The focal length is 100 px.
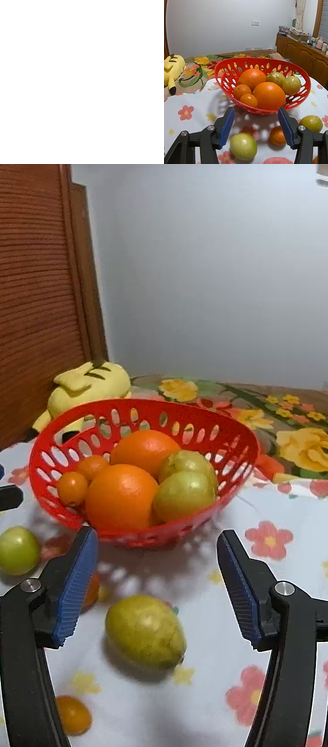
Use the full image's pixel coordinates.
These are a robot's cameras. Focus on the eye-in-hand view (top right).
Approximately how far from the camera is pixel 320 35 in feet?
4.396

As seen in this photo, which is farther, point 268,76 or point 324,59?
point 324,59

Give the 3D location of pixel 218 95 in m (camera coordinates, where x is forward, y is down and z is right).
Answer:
(0.297, 0.043, -0.087)

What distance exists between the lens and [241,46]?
2027mm

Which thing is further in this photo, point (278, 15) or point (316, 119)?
point (278, 15)

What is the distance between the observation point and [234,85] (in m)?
0.294

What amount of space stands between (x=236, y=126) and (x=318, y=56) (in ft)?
5.009

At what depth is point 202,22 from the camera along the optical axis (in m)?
1.465

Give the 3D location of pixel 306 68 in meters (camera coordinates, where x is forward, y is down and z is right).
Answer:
(1.418, -0.246, 1.029)

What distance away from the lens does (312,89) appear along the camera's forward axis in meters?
0.344

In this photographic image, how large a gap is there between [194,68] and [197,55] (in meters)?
1.094

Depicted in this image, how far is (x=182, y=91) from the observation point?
640mm

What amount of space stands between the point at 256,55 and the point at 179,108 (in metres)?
1.210

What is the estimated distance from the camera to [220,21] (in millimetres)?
1573

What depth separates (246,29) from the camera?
181.4 cm

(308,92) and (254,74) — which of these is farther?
(254,74)

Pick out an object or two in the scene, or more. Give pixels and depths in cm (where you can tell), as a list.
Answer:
- round green fruit (243, 146): 13.7 cm
- red perforated basket (226, 80): 27.0 cm
- small orange (277, 135): 16.3 cm
- wooden cabinet (312, 57): 125.0 cm
- green-yellow fruit (311, 123): 16.3 cm
- yellow plush toy (169, 70)

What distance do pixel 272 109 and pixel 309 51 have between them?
1.562 m
